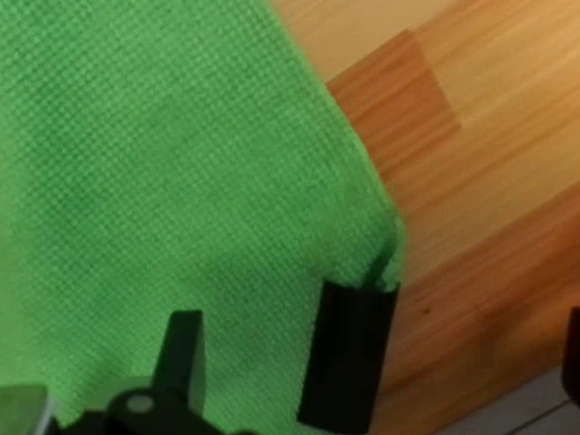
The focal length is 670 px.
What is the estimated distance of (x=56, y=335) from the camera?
200mm

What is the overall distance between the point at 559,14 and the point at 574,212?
53mm

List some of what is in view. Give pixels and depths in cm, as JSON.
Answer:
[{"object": "towel", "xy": [73, 140], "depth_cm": 17.4}]

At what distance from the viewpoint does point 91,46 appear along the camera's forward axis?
0.165m

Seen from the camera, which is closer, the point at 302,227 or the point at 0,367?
the point at 302,227

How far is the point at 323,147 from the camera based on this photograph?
6.93 inches

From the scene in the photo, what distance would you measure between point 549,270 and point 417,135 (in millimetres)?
57

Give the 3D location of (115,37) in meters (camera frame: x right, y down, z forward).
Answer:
(-0.042, -0.043, 0.165)

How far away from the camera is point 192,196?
0.180 meters

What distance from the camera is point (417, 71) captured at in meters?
0.171

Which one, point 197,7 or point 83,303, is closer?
point 197,7

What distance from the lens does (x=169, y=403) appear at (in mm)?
112

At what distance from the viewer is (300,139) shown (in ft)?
0.574

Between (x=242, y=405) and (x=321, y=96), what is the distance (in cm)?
9.8

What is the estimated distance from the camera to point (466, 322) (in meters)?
0.197

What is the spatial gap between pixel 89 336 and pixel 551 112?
0.144 metres

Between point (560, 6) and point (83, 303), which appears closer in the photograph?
point (560, 6)

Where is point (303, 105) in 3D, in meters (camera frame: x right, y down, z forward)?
(0.003, -0.028, 0.172)
